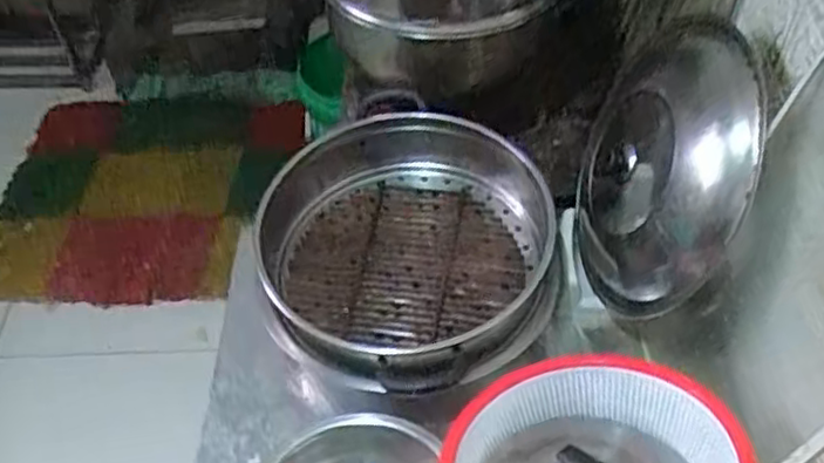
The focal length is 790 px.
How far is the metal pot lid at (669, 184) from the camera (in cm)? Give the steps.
Opposite edges: (710, 15), (635, 317)
Physical size ≈ 34.5 cm
Size in the image = √((710 − 635)² + (317 − 15)²) = 311 px
Distance from the camera = focal length × physical size ÷ size in the image = 790 × 34.5 ÷ 311 = 87.6 cm
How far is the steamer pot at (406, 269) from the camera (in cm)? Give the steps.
Opposite edges: (253, 252), (556, 252)
Physical size ≈ 35.2 cm
Size in the image = 556 − 253 = 303 px
Distance from the camera = focal length × physical size ÷ size in the image = 790 × 35.2 ÷ 303 = 91.8 cm
